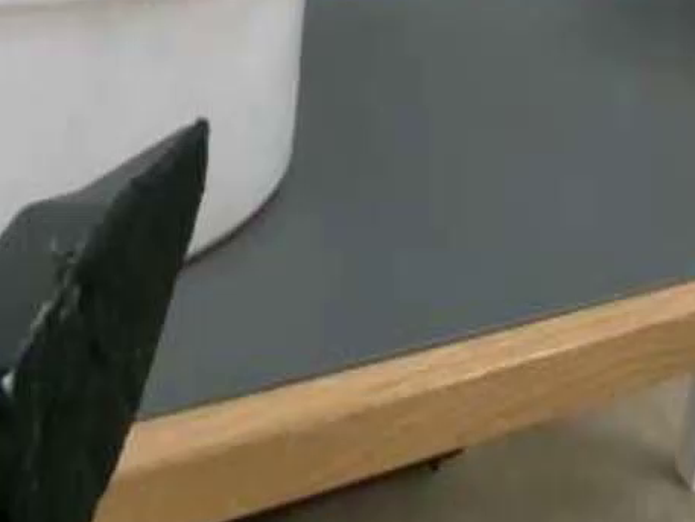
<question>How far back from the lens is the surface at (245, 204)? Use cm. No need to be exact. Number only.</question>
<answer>33</answer>
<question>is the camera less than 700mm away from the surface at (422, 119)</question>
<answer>yep</answer>
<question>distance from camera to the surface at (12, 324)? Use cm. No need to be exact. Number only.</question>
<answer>9</answer>
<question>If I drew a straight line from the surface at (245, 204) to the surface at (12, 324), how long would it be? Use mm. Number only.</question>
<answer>244</answer>
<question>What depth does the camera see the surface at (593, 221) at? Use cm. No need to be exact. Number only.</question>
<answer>33</answer>
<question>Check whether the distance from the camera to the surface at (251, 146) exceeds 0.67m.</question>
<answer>nope</answer>
